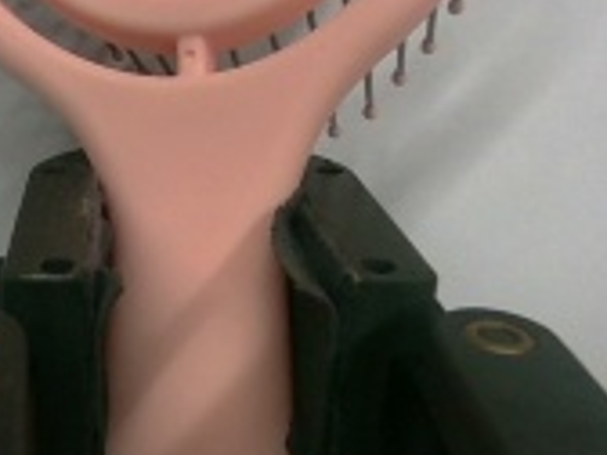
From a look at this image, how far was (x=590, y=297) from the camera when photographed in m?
0.124

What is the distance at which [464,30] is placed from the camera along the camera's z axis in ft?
0.426

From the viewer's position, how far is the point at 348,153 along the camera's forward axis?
0.121 m

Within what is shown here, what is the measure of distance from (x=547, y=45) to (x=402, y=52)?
0.023 metres

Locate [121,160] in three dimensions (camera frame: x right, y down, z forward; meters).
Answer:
(-0.019, -0.007, 0.080)

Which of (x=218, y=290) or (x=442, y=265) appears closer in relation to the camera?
(x=218, y=290)

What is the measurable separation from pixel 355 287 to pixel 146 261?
0.073ft

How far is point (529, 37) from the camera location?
13.2 cm

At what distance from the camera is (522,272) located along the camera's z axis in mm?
123

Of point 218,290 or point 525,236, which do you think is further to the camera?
point 525,236

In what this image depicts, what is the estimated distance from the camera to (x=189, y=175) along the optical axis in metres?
0.081

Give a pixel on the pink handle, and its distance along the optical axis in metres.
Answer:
(193, 359), 0.078 metres

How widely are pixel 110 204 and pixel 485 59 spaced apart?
7.1 centimetres

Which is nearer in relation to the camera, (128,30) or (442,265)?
(128,30)

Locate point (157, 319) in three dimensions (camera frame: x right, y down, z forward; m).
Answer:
(-0.015, 0.009, 0.079)

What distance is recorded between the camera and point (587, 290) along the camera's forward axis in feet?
0.407

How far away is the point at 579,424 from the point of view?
67mm

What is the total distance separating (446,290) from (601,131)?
0.115ft
